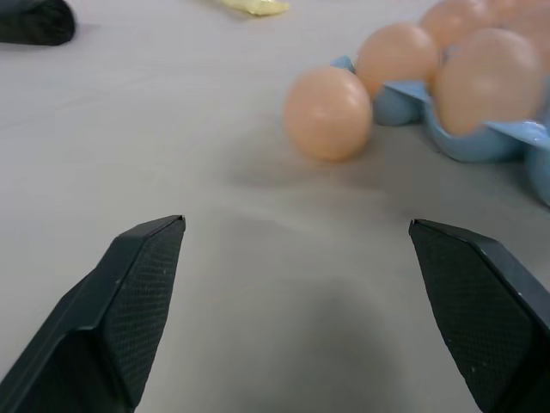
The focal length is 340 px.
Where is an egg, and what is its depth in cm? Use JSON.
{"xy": [327, 114], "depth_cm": 13.9}
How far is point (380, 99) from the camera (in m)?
0.164
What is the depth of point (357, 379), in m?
0.094
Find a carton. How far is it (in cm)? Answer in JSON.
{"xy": [481, 142], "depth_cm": 13.5}
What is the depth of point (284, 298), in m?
0.114
